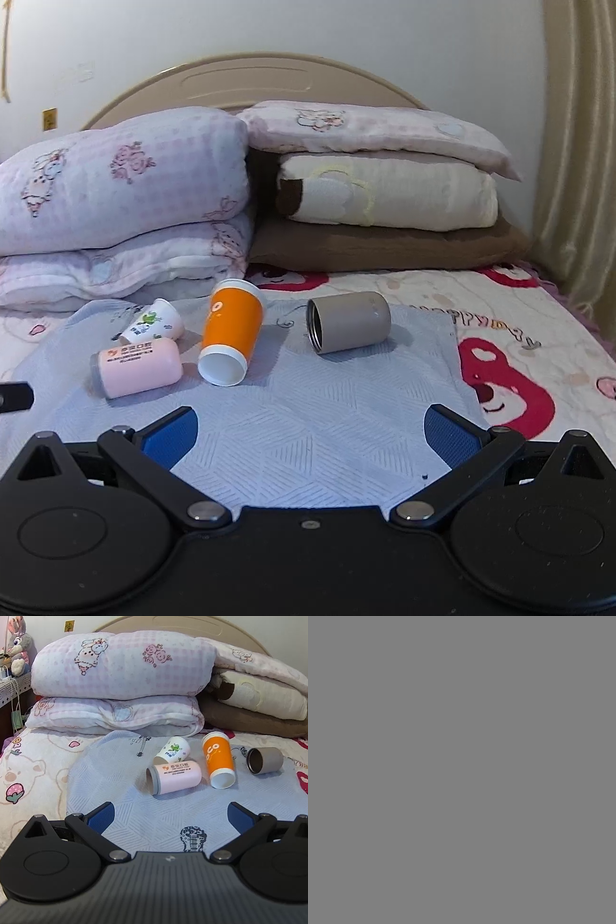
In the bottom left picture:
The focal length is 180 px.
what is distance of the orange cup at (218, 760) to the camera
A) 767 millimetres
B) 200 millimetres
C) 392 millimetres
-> C
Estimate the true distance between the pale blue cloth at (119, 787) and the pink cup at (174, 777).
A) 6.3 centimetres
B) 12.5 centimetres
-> B
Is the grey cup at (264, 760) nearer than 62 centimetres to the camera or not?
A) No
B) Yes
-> B
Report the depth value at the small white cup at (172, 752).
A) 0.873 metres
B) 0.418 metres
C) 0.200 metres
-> B
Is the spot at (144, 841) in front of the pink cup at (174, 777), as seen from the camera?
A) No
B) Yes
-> B
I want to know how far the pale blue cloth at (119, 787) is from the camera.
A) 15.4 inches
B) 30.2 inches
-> A
